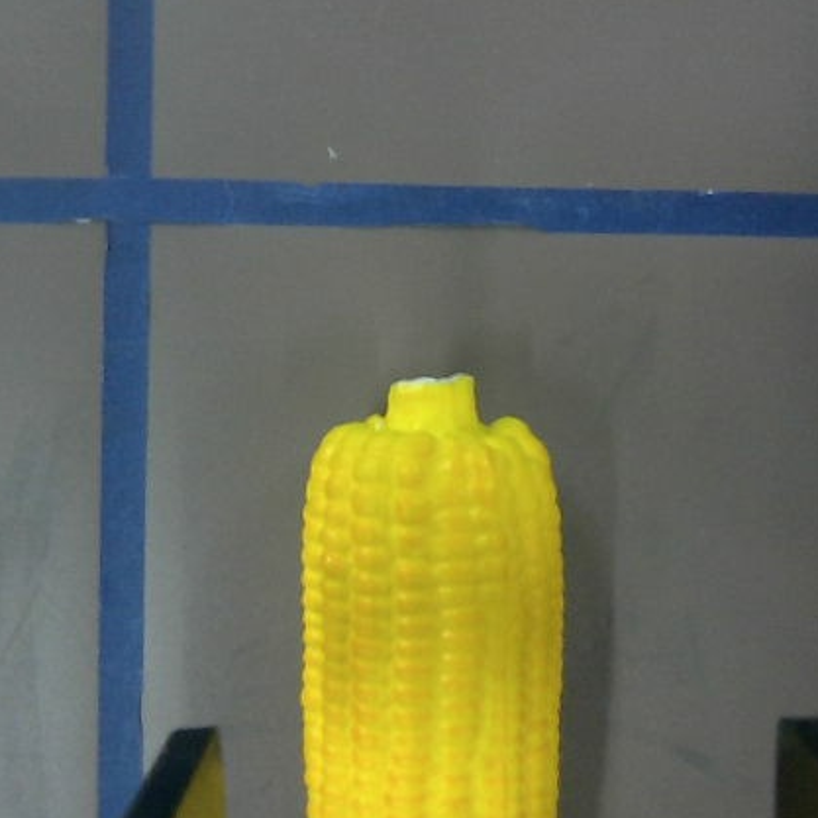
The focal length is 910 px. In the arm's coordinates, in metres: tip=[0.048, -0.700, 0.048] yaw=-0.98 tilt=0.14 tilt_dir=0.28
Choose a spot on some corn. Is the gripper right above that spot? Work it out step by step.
Corn: pixel (432, 520)
Spot straight below the gripper: (491, 739)
Offset right in the picture ≈ -0.010 m
Offset up in the picture ≈ 0.039 m
Picture right, in the arm's axes = (cos(yaw), sin(yaw)) = (cos(-0.98), sin(-0.98)) = (0.557, -0.830)
Picture up, in the arm's axes = (-sin(yaw), cos(yaw)) = (0.830, 0.557)
Move = offset right · picture right + offset up · picture up = -0.010 · (0.557, -0.830) + 0.039 · (0.830, 0.557) = (0.027, 0.030) m
Target = tip + move = (0.048, -0.700) + (0.027, 0.030) = (0.075, -0.670) m
Distance to move = √(0.027² + 0.030²) = 0.040 m
Lined up (within 0.02 m)? 0.040 ≥ 0.02, so no
